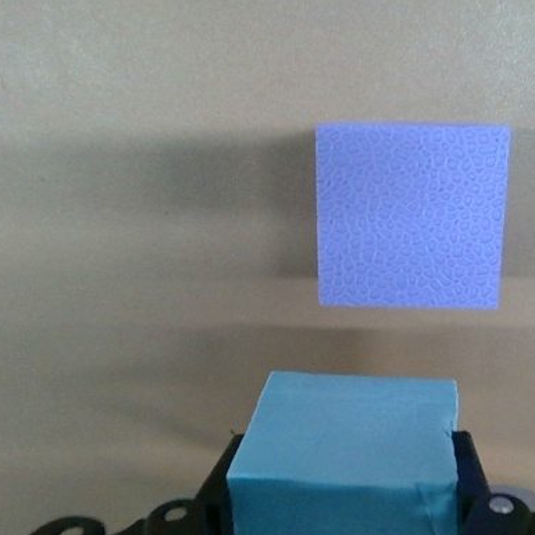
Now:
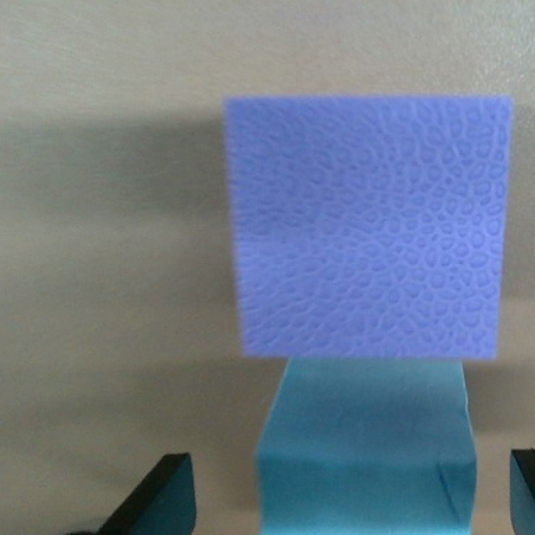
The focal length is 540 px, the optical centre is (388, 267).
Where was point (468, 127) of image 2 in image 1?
[480, 147]
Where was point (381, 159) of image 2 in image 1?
[421, 167]
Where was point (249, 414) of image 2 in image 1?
[302, 368]
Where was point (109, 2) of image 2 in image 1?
[212, 48]
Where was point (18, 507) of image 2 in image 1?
[113, 443]
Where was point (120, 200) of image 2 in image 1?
[211, 196]
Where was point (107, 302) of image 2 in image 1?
[196, 275]
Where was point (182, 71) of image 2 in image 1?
[264, 99]
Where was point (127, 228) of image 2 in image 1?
[215, 218]
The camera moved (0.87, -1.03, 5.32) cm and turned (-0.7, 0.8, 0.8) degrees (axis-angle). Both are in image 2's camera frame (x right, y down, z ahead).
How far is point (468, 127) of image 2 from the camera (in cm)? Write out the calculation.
Match in image 1: (480, 147)
Lens distortion: small
With the camera's turn undone = (480, 147) rotated by (0.7, -0.8, -0.8) degrees = (471, 139)
Parallax in y = 139 - 127 = 12 px
Pixels from centre = 139 - 267 = -128 px
Depth = (focal length * move down - pixels from centre * move ahead) / parallax = (540 * (-1.03) - (-128) * 5.32) / 12 = (-556.2 - (-680.96)) / 12 = 124.76 / 12 = 10.4 cm
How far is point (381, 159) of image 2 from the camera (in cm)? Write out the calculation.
Match in image 1: (421, 167)
Lens distortion: small
With the camera's turn undone = (421, 167) rotated by (0.7, -0.8, -0.8) degrees = (412, 160)
Parallax in x = 412 - 381 = 31 px
Pixels from centre = 412 - 388 = 24 px
Depth = (focal length * move right - pixels from centre * move ahead) / parallax = (540 * 0.87 - 24 * 5.32) / 31 = (469.8 - 127.68) / 31 = 342.12 / 31 = 11.0 cm
